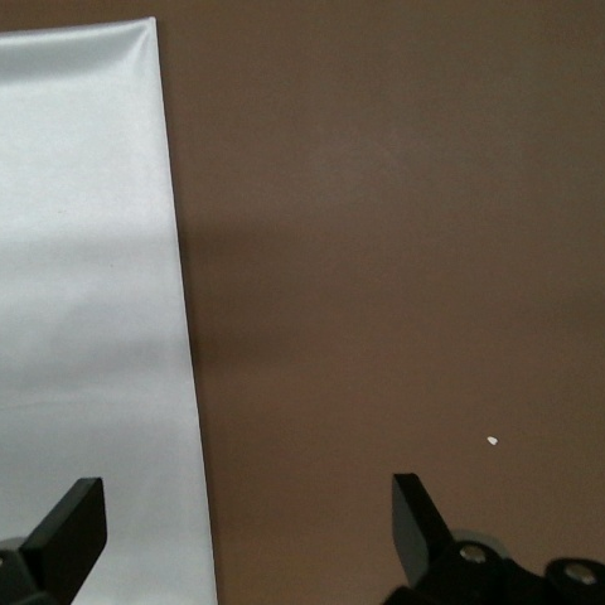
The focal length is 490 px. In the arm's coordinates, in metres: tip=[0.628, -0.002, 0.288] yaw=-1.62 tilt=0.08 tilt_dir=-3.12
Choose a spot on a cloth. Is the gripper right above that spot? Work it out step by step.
Cloth: pixel (34, 372)
Going straight down, the gripper lands at: (266, 303)
Error right in the image ~ -0.224 m
Error up in the image ~ -0.063 m
Image right, in the arm's axes = (cos(yaw), sin(yaw)) = (cos(-1.62), sin(-1.62)) = (-0.049, -0.999)
Image up, in the arm's axes = (-sin(yaw), cos(yaw)) = (0.999, -0.049)
Move = error right * image right + error up * image up = -0.224 * (-0.049, -0.999) + (-0.063) * (0.999, -0.049) = (-0.052, 0.227) m
Goal = tip + move = (0.628, -0.002) + (-0.052, 0.227) = (0.576, 0.225) m
Distance to move = sqrt((-0.052)**2 + 0.227**2) = 0.233 m
Lined up (within 0.02 m)? 0.233 >= 0.02, so no
